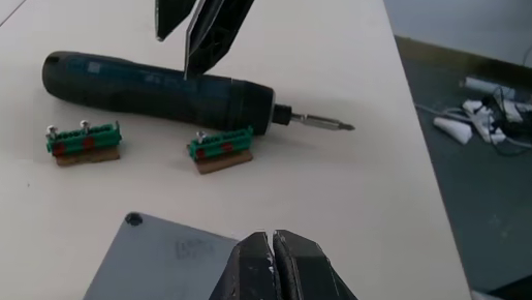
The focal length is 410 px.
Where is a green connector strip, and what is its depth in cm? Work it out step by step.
Location: (235, 141)
Opposite edges: (189, 151), (251, 137)
Apparent span = √((251 − 189)² + (151 − 137)²) = 64 px
True span ≈ 4.3 cm
Distance = focal length × true span ÷ apparent span = 410 × 4.3 ÷ 64 = 27.5 cm
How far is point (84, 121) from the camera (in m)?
0.251
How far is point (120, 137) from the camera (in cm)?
26.9
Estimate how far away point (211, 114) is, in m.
0.279
